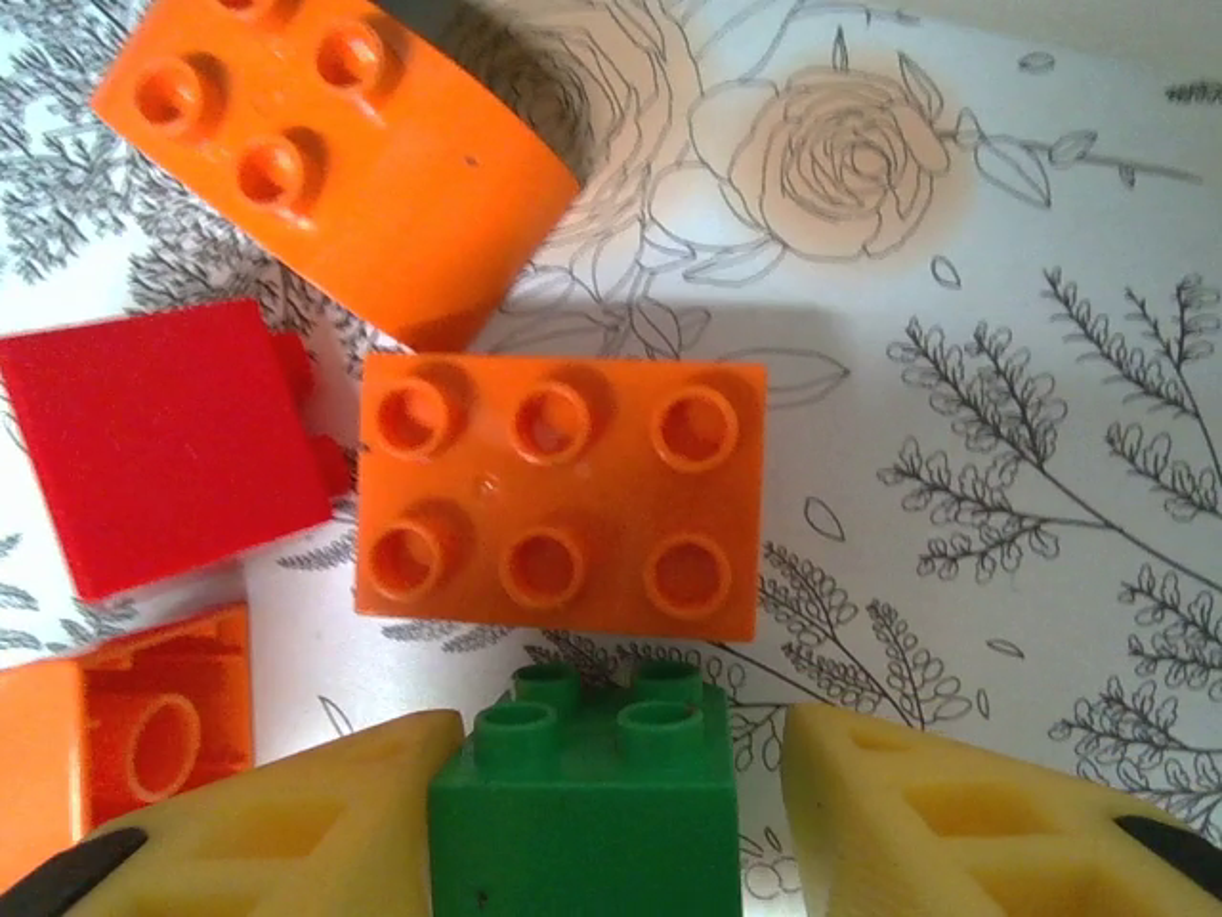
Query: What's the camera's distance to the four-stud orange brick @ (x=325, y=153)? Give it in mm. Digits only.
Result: 89
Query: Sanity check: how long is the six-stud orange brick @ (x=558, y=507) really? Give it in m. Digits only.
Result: 0.047
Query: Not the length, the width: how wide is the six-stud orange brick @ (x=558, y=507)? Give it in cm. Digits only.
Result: 3.1
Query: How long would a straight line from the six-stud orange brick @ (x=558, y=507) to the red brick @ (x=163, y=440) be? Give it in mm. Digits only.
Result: 49
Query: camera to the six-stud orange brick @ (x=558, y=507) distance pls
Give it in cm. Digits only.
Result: 8.6
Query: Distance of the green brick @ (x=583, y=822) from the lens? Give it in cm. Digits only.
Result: 7.2
